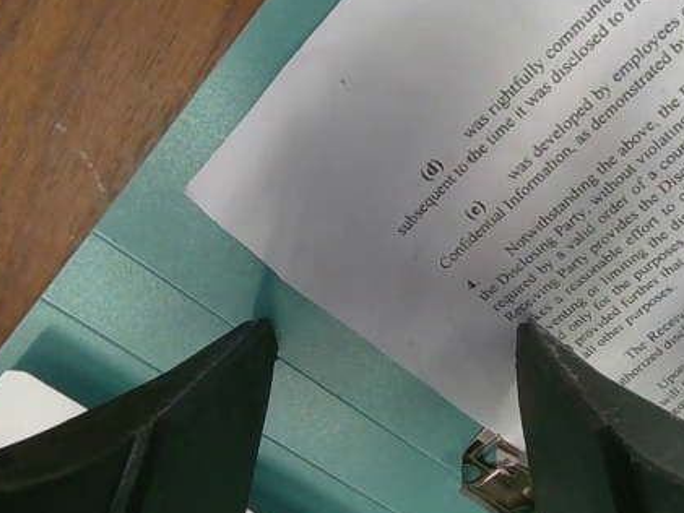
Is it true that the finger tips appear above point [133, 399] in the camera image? Yes.
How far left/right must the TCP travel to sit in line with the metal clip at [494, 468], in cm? 2.5 cm to the right.
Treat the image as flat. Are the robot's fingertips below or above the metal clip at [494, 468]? Above.
